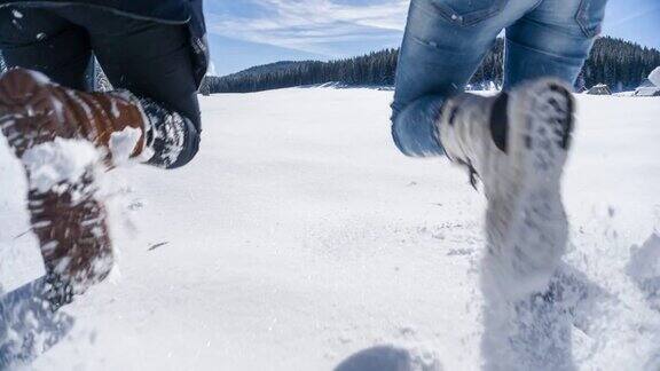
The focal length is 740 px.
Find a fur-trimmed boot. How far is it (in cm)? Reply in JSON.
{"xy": [515, 175], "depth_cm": 98.1}
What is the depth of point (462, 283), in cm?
127.9
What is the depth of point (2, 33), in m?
1.219
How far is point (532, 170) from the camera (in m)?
0.968
